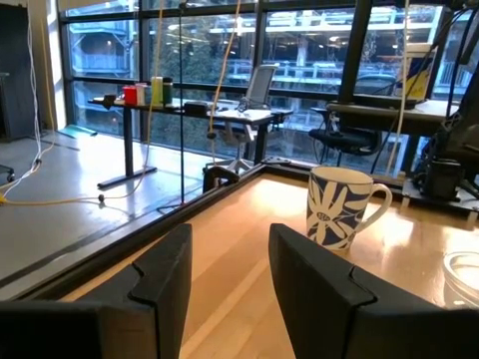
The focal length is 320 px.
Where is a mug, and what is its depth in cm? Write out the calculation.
Position in the image: (343, 187)
Endpoints: (347, 247), (351, 169)
Size in pixels = √((351 − 347)² + (247 − 169)²) = 78 px
Physical size ≈ 11.6 cm
Distance from the camera = focal length × physical size ÷ size in pixels = 320 × 11.6 ÷ 78 = 47.6 cm
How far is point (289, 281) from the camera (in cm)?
8.6
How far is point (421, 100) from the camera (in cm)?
118.3
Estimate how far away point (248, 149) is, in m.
3.001
